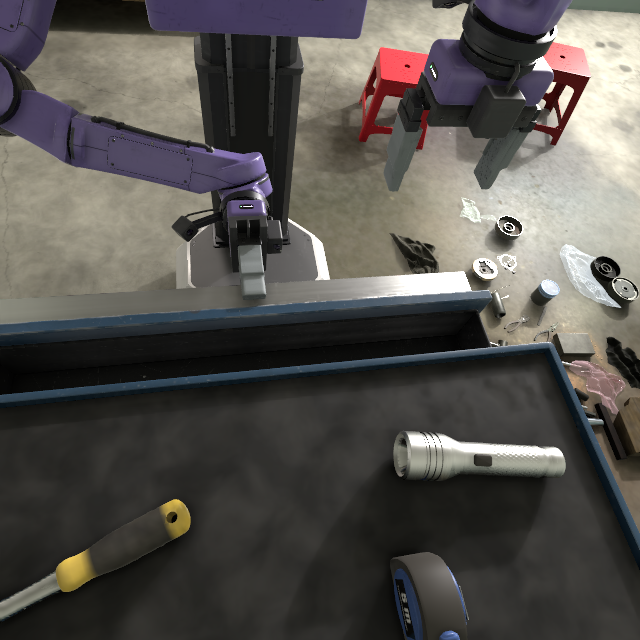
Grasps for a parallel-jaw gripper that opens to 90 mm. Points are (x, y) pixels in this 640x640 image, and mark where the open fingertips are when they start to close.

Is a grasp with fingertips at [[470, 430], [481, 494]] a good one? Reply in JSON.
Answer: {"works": true}

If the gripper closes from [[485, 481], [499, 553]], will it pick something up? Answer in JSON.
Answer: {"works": false, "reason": "finger_hits_object"}

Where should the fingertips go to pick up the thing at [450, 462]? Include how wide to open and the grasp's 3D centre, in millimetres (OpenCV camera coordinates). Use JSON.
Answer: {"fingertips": [[471, 435], [480, 489]], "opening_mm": 52, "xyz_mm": [154, 140, 436]}

